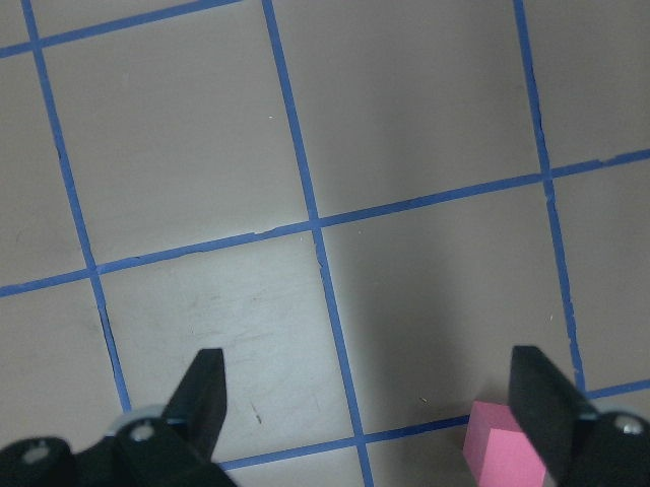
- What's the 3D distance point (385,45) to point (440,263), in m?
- approx. 0.226 m
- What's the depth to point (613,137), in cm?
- approx. 47.4 cm
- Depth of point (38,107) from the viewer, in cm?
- approx. 48.2 cm
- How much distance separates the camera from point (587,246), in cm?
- approx. 48.5 cm
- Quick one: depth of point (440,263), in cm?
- approx. 49.0 cm
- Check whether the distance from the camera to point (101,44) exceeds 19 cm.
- yes
